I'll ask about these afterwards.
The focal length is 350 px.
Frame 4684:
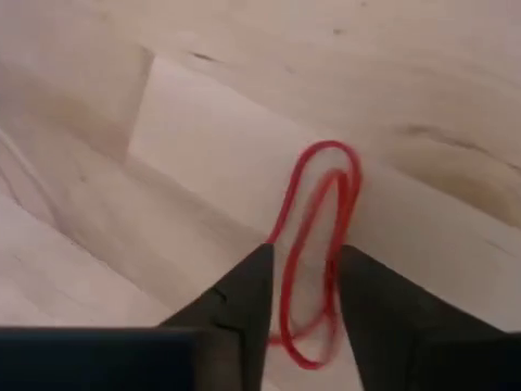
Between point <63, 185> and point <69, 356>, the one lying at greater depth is point <63, 185>.
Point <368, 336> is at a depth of 7.8 cm.
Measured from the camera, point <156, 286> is 15.1 cm away.
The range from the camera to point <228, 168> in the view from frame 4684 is 12.8 cm.
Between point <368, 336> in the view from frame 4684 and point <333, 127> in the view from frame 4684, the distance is 6.2 cm.
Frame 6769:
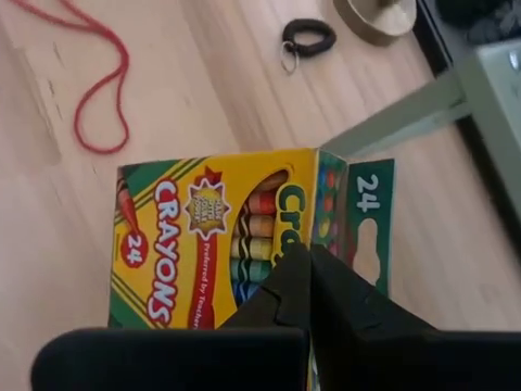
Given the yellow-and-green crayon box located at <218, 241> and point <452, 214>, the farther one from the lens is point <452, 214>.
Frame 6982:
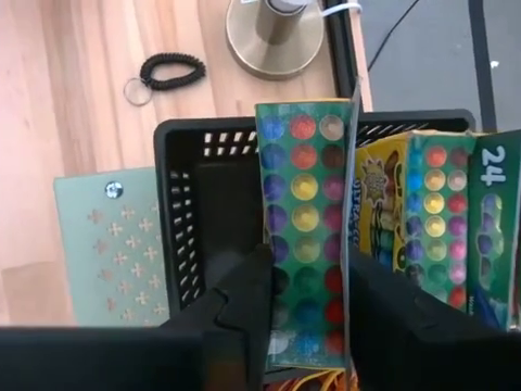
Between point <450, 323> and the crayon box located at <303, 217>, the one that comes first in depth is point <450, 323>.
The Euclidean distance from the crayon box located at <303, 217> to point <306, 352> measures 3.5 cm.
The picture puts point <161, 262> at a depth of 19.7 cm.
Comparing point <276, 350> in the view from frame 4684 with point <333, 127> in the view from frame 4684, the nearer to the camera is point <333, 127> in the view from frame 4684.
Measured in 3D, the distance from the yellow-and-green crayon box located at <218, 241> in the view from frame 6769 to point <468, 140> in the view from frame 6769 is 37.6 cm.
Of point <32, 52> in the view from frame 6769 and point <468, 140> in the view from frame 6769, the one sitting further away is point <468, 140> in the view from frame 6769.
